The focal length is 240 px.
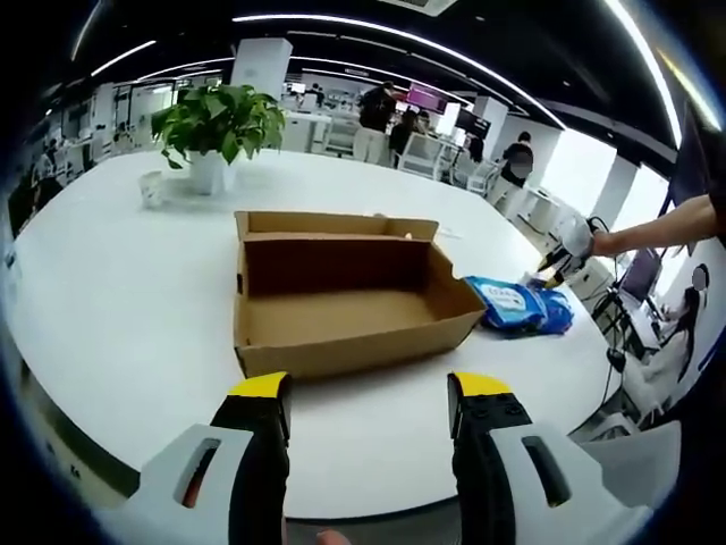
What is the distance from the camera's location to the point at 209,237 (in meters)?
0.381

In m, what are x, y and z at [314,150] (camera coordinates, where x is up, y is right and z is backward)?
(1.720, -0.822, -3.060)

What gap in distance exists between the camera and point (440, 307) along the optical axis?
366mm

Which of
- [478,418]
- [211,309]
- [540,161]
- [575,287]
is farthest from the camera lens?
[540,161]

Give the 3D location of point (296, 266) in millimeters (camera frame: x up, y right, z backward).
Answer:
(6, -104, -318)

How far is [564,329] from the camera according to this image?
1.358 ft

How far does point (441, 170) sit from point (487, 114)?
387.7 cm

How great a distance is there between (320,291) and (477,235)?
56.2cm

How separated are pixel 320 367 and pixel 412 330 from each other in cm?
10.0

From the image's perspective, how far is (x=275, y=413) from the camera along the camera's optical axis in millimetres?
72

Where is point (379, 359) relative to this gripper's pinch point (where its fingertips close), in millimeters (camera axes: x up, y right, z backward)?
(-50, 11, -133)

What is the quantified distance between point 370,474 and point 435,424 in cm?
9.8

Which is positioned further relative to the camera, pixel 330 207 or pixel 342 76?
pixel 342 76

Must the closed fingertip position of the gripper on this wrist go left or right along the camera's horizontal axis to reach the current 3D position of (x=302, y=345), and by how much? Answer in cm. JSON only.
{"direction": "left", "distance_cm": 5.5}

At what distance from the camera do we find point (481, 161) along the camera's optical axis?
2861mm

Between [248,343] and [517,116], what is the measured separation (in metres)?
7.364

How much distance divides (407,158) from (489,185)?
1467 mm

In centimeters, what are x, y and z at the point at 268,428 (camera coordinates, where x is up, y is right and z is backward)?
(-5.4, -3.6, -6.3)

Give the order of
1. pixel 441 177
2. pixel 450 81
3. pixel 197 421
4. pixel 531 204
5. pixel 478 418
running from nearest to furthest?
pixel 478 418 < pixel 197 421 < pixel 441 177 < pixel 531 204 < pixel 450 81

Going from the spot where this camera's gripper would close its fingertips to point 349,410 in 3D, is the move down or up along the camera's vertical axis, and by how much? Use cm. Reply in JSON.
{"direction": "down", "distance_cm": 10.2}

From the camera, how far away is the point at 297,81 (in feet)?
14.903

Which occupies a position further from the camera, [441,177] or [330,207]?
[441,177]

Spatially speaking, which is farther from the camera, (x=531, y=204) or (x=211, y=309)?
(x=531, y=204)

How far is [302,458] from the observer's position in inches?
6.82

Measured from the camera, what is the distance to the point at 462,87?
15.667ft

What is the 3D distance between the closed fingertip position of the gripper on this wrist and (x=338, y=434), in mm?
147

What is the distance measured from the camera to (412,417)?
23.6cm
